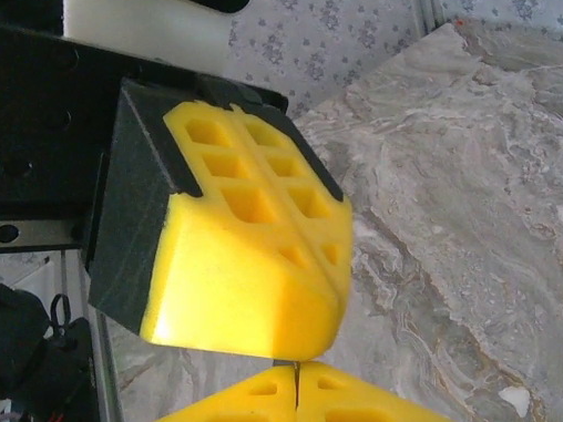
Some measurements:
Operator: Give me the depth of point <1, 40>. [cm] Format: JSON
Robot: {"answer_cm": 9.7}
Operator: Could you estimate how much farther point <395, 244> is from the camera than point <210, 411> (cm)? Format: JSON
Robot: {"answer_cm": 37.2}
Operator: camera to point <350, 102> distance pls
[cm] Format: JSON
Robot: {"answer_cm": 69.1}
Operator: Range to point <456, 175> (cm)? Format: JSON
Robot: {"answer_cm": 47.9}
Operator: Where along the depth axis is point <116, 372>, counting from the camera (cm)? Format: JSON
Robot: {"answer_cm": 47.1}
